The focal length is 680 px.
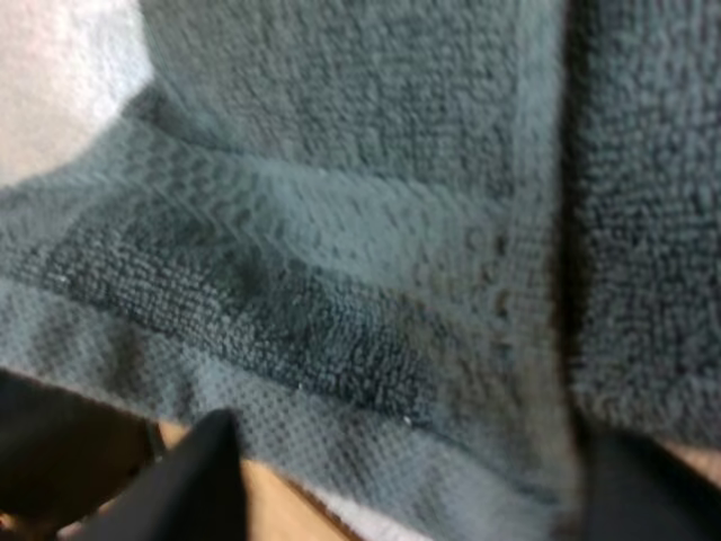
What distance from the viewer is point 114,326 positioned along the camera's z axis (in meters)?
0.156

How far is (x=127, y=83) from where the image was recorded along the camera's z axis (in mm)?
227

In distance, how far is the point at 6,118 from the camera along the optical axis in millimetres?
350

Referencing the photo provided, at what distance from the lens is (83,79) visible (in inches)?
10.03

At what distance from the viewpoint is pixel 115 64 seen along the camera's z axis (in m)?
0.229

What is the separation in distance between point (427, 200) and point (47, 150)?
267 millimetres

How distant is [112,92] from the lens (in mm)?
241

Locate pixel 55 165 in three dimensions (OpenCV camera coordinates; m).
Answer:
(-0.147, -0.054, 0.324)

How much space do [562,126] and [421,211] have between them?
0.031 metres

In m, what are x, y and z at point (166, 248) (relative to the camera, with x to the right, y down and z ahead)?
(-0.045, -0.007, 0.151)

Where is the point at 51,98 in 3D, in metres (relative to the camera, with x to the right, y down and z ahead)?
(-0.133, -0.076, 0.290)

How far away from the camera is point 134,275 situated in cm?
15.1

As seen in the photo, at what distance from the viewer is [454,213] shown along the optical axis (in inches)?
4.36

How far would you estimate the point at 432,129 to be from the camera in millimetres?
109
